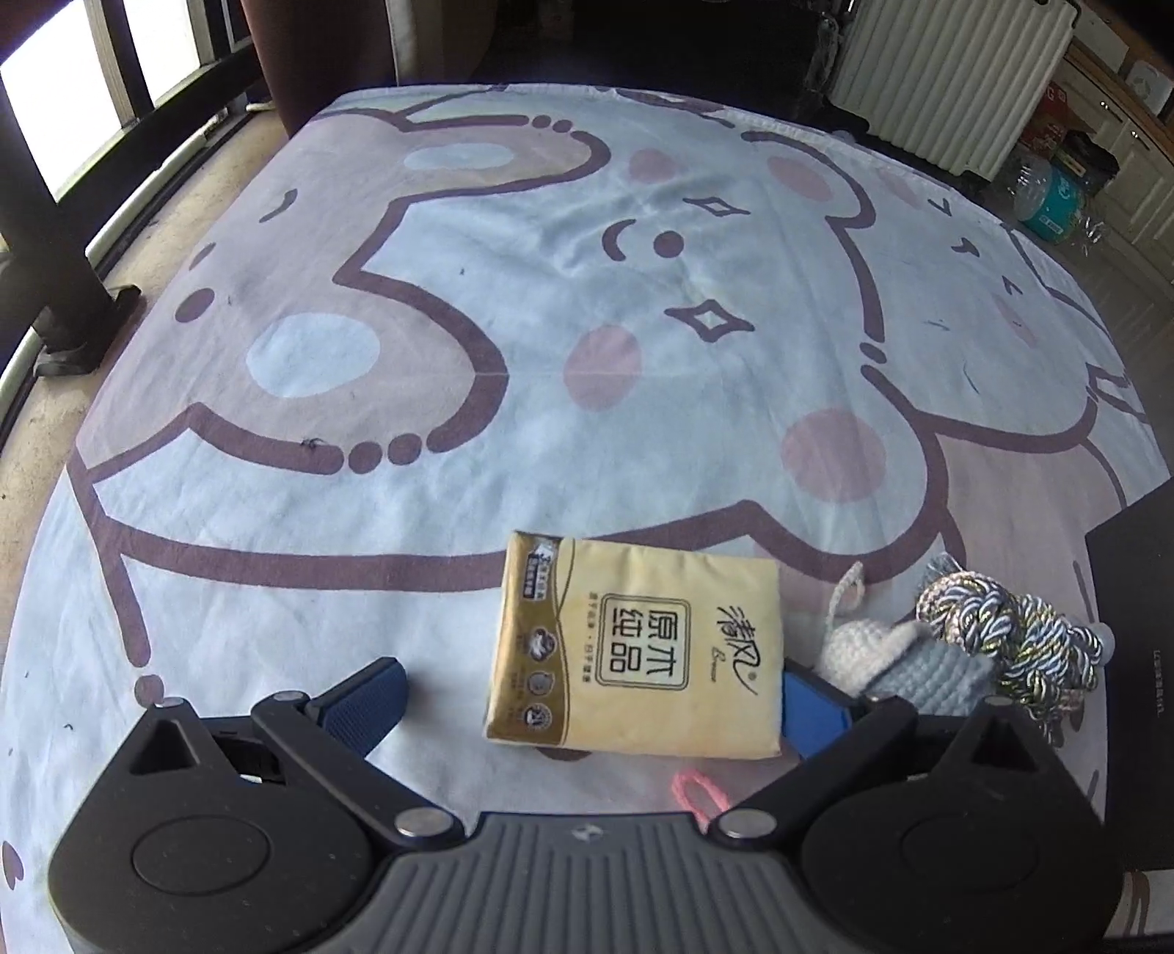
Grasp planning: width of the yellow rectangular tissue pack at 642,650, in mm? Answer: About 70 millimetres.
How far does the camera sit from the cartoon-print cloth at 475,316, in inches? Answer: Its depth is about 8 inches.
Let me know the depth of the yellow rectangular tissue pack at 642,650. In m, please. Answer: Estimated at 0.12 metres.
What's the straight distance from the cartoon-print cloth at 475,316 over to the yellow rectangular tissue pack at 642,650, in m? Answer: Around 0.15 metres.
